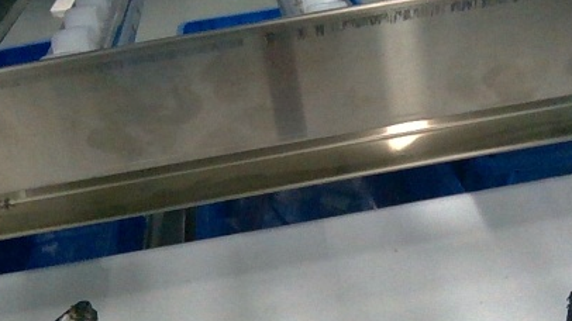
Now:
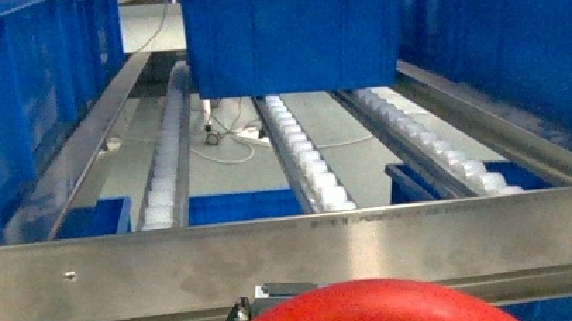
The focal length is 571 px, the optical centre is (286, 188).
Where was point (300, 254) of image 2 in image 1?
[256, 84]
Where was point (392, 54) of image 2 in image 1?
out of view
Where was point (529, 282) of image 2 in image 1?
out of view
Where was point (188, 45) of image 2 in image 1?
out of view
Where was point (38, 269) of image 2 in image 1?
out of view
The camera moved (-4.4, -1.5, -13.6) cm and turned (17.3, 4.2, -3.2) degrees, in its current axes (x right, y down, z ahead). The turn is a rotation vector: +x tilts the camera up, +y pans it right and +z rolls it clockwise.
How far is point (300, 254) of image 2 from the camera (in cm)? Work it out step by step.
Same point in image 1: (256, 84)
Lens distortion: small
With the camera's turn undone = (256, 84) rotated by (-17.3, -4.2, 3.2) degrees = (215, 255)
Shift in x = 215 - 300 = -85 px
Pixels from centre = 215 - 286 = -71 px
Depth = (focal length * move right - pixels from centre * move ahead) / shift = (571 * (-4.4) - (-71) * (-13.6)) / (-85) = (-2512.4 - 965.6) / (-85) = -3478 / (-85) = 40.9 cm
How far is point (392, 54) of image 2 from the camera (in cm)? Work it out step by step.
Same point in image 1: out of view, so can't triangulate
Estimated depth ~ 89.6 cm
